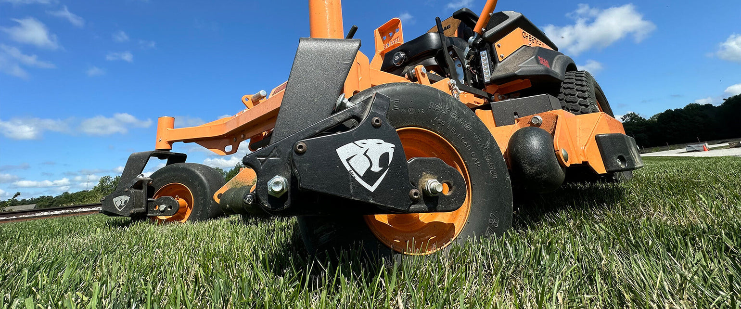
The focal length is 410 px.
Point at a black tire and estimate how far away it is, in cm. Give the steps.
Position in the image: (460, 138)
Opposite edges: (307, 247), (490, 133)
Apparent size = √((490 − 307)² + (247 − 133)²) = 216 px
True size ≈ 36.8 cm
Depth = focal length × true size ÷ apparent size = 410 × 36.8 ÷ 216 = 69.9 cm
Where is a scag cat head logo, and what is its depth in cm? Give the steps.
Position in the image: (367, 160)
Opposite edges: (337, 149), (388, 168)
Apparent size = √((388 − 337)² + (168 − 149)²) = 54 px
True size ≈ 7.1 cm
Depth = focal length × true size ÷ apparent size = 410 × 7.1 ÷ 54 = 53.9 cm
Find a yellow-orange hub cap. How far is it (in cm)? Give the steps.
Position in the image: (423, 223)
Opposite edges: (413, 254), (436, 134)
Apparent size = √((436 − 413)² + (254 − 134)²) = 122 px
True size ≈ 21.3 cm
Depth = focal length × true size ÷ apparent size = 410 × 21.3 ÷ 122 = 71.6 cm
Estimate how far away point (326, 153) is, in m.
0.530
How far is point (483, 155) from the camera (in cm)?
71.6
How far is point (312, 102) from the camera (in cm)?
63.1
